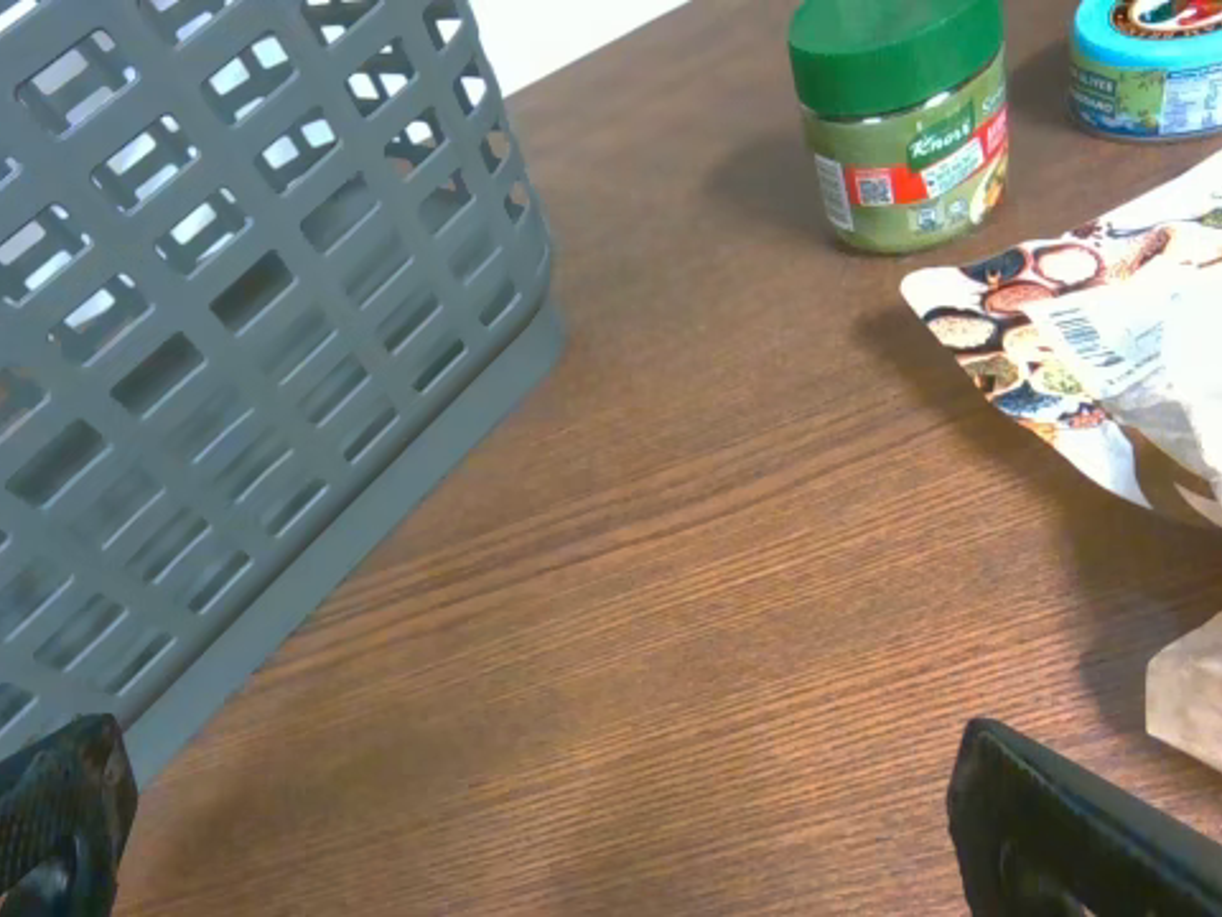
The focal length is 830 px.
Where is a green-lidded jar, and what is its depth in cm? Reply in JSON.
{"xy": [897, 62], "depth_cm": 25.6}
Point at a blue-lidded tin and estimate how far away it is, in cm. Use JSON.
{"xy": [1187, 64], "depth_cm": 27.3}
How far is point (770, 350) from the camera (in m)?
0.31
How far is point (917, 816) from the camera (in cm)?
19.5
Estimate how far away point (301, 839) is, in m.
0.26
